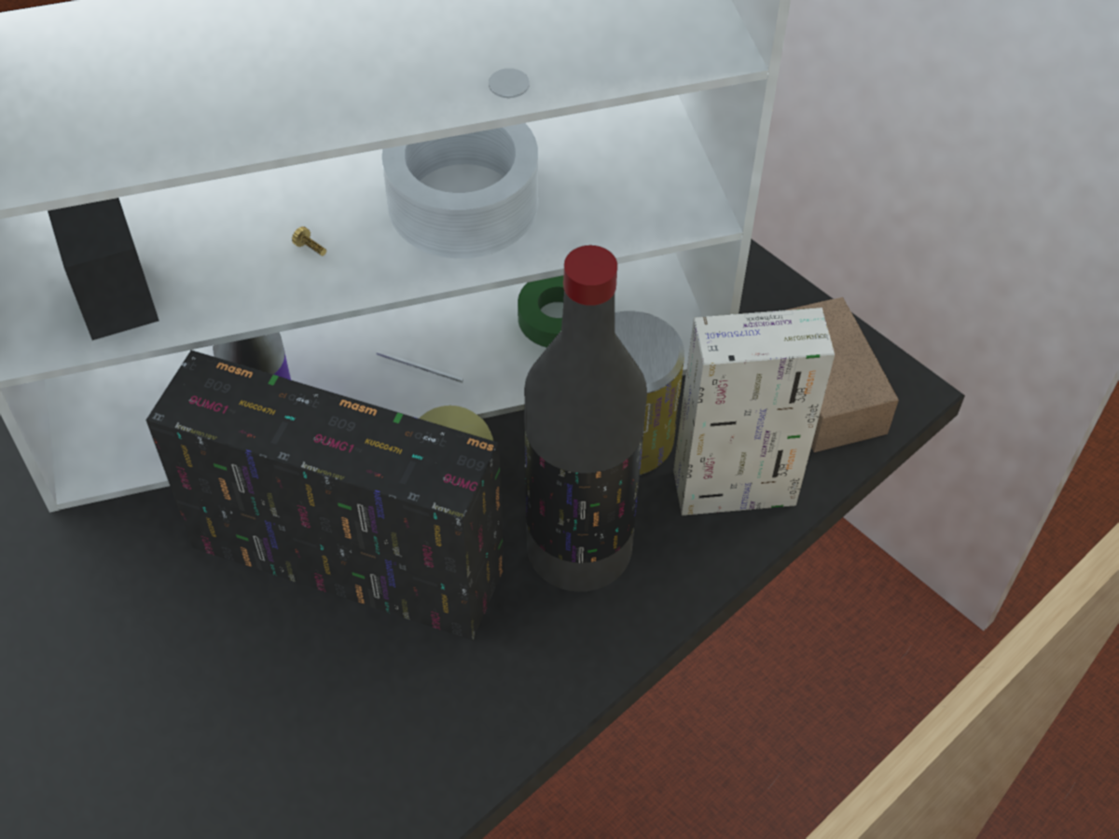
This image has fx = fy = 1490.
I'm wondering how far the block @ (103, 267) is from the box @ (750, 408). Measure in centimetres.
Approx. 42.4 centimeters

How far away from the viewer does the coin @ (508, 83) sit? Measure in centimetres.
Approx. 91.1 centimeters

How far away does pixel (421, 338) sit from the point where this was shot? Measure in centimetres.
Approx. 117.1 centimeters

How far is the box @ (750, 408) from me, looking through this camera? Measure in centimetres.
Approx. 98.5 centimeters

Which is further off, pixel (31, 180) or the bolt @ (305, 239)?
The bolt @ (305, 239)

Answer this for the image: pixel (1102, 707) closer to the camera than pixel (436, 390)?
No

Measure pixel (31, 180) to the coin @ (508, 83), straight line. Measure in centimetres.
Approx. 28.7 centimeters

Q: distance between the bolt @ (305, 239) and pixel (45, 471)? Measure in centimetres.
Approx. 25.3 centimeters

